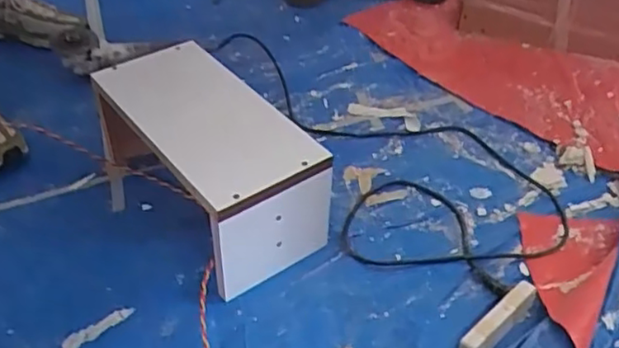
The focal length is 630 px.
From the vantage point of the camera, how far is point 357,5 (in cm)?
143.0

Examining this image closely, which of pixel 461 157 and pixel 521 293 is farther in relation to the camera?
pixel 461 157

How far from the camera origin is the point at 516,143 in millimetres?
1121

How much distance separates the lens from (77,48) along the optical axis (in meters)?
1.17

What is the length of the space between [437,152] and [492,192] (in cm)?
12.2

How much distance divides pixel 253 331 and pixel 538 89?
728mm

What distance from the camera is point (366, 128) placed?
1.11 metres

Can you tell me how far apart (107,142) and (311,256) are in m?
0.42

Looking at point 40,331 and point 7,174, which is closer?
point 40,331

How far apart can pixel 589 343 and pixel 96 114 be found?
0.83m

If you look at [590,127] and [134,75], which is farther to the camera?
[590,127]

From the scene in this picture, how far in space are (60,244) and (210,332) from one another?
26.2 centimetres

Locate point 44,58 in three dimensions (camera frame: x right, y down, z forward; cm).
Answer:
(-50.2, -22.0, 120.4)

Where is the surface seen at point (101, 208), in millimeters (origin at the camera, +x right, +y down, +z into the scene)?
(-323, 53, 989)

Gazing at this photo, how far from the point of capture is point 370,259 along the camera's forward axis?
927 mm

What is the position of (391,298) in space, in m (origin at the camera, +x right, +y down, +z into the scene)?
(0.111, 0.168, 0.860)

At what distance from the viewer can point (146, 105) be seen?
3.268 ft

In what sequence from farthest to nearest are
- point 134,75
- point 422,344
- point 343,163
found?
point 343,163
point 134,75
point 422,344

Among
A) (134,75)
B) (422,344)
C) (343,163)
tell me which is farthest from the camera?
(343,163)

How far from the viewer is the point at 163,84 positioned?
1.01 metres

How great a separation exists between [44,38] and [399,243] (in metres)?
0.82

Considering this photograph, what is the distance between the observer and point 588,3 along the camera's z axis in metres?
1.26

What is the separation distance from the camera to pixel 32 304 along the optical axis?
2.842ft
